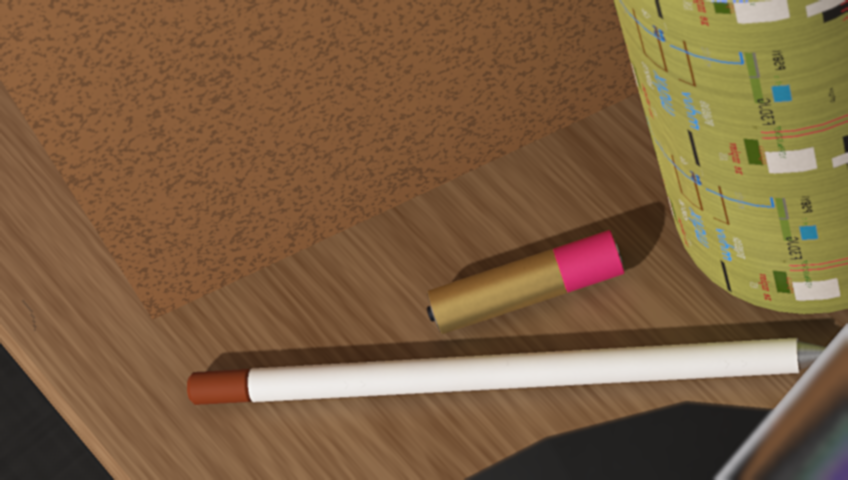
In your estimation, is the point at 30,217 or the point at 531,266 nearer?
the point at 531,266

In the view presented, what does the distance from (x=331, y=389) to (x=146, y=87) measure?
0.286 ft

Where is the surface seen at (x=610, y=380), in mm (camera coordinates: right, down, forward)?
(41, 31, 625)

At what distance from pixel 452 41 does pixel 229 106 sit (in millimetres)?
52

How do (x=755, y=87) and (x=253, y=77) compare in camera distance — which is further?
(x=253, y=77)

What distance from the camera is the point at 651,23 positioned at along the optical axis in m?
0.539

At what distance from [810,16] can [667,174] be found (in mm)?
89

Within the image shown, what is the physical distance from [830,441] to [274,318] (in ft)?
1.116

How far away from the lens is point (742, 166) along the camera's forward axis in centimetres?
57.0

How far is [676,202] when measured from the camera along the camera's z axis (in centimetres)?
61.3

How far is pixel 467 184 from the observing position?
0.663m

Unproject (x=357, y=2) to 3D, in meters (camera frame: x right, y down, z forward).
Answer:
(-0.014, -0.050, 0.598)

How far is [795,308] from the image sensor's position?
620mm

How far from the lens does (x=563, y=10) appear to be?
628 millimetres

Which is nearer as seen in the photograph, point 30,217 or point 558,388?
point 558,388

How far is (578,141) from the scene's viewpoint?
2.173 feet

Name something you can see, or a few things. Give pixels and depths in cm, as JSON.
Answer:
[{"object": "battery", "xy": [525, 282], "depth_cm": 63.5}]

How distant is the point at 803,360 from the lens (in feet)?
2.021
